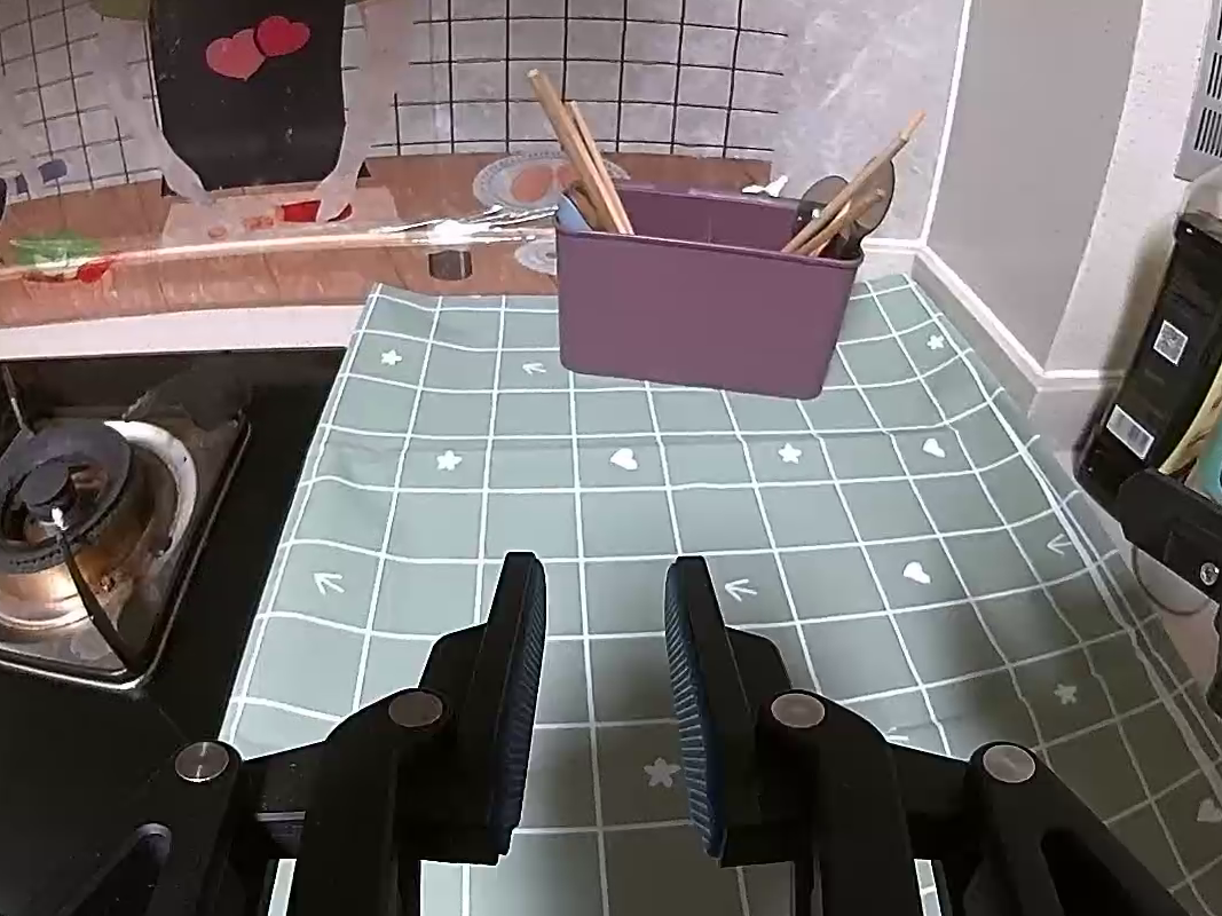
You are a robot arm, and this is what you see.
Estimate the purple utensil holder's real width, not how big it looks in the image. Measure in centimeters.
17.9 centimetres.

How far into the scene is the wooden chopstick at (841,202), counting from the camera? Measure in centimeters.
40.9 centimetres.

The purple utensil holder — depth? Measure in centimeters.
42.7 centimetres.

